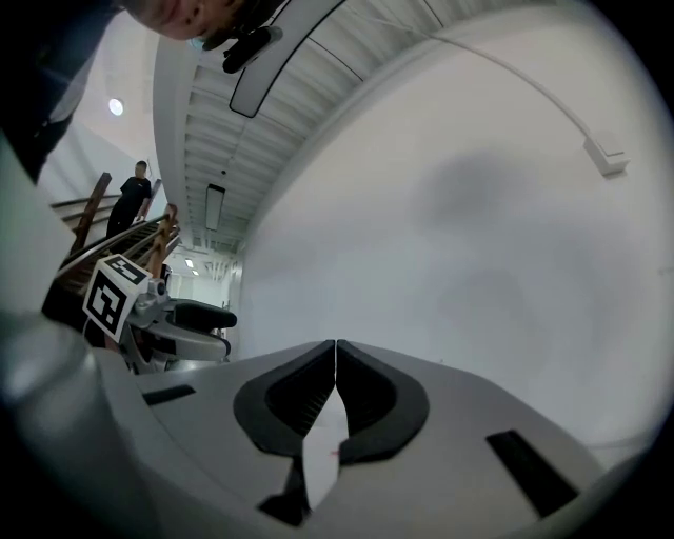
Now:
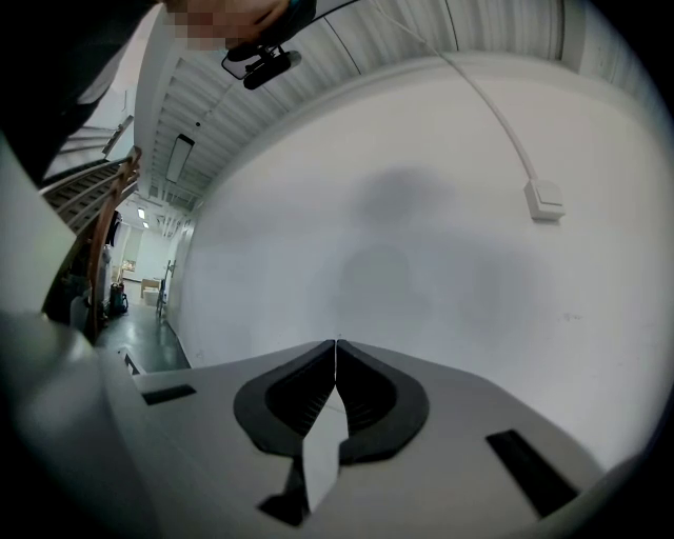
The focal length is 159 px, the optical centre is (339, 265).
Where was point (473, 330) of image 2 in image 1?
[579, 317]
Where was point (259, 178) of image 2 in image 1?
[296, 207]
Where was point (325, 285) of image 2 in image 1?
[405, 305]
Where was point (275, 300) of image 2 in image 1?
[344, 330]
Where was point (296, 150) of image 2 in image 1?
[327, 170]
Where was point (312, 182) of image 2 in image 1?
[357, 196]
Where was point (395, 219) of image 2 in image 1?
[470, 212]
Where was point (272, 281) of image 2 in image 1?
[336, 310]
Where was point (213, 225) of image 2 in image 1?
[259, 262]
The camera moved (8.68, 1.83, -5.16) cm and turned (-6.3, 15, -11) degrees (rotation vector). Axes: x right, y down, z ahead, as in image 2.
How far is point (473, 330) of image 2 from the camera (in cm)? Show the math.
Match in image 1: (579, 317)
Lens distortion: too large to triangulate
Depth ≈ 26.7 cm
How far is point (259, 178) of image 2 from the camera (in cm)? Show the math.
Match in image 1: (296, 207)
Lens distortion: too large to triangulate
Depth ≈ 91.3 cm
